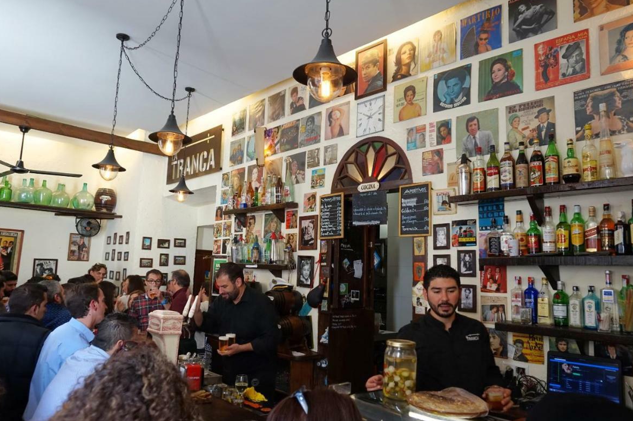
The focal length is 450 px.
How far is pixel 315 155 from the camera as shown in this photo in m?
5.15

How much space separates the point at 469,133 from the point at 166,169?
6014mm

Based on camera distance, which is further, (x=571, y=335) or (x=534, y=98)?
(x=534, y=98)

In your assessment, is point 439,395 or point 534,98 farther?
point 534,98

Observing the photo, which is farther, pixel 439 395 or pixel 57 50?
pixel 57 50

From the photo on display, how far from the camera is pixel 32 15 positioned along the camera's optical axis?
434 centimetres

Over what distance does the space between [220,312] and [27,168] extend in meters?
6.40

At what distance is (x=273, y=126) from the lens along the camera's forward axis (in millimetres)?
5848

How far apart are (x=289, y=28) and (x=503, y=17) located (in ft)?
6.29

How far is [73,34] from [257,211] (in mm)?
2782

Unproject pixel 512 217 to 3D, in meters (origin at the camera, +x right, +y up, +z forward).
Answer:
(1.51, -0.05, 3.44)

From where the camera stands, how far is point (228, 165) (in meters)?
6.57

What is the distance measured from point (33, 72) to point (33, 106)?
1.38 meters

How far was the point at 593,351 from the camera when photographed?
9.66 feet

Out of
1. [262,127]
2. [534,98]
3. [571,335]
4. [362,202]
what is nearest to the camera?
[571,335]

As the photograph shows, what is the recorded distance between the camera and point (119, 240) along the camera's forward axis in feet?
27.3

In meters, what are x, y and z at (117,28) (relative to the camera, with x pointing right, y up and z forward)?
(-2.00, 1.82, 4.51)

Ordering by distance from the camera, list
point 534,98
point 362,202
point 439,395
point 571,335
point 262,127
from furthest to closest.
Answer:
point 262,127
point 362,202
point 534,98
point 571,335
point 439,395

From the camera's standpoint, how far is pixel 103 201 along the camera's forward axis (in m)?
8.47

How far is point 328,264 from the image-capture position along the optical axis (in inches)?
184

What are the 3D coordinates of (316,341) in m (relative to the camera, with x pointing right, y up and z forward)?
(0.00, -1.43, 4.84)

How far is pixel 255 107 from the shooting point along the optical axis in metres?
6.23

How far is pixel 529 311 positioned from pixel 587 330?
0.40 m
